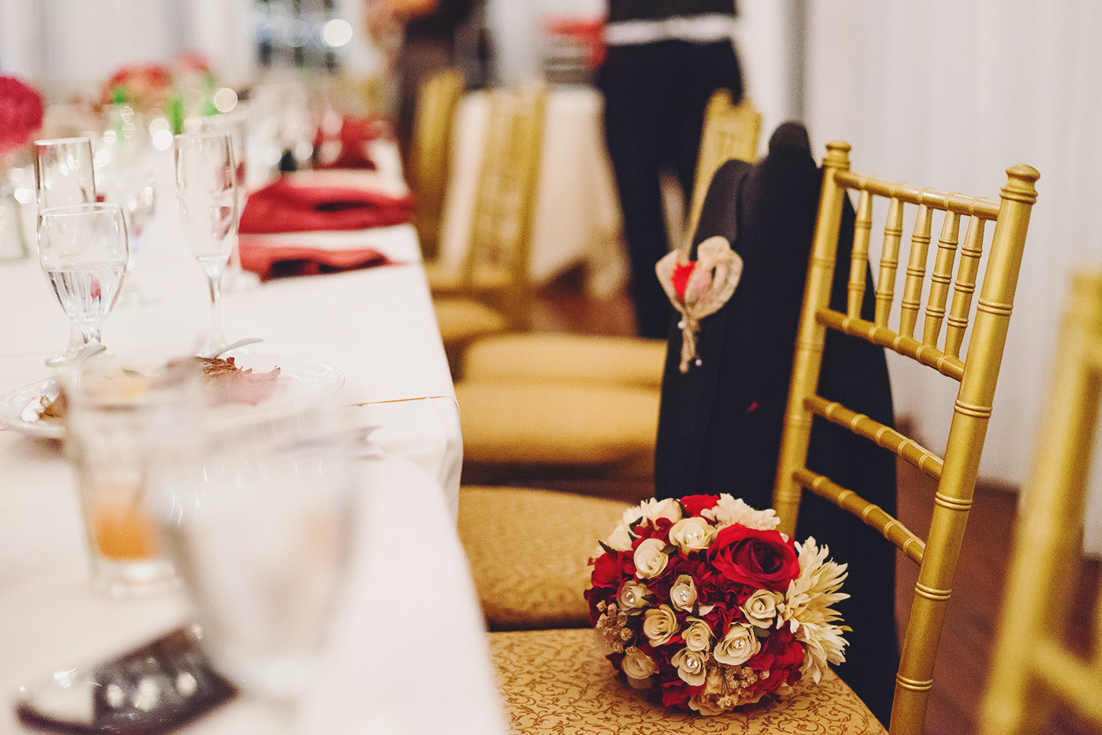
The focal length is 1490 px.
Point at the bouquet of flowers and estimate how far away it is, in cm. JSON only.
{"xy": [713, 604], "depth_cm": 143.1}
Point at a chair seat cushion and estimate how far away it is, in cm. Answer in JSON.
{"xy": [556, 422], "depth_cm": 211.1}
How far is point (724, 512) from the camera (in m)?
1.489
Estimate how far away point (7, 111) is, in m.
1.850
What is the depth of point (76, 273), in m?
1.406
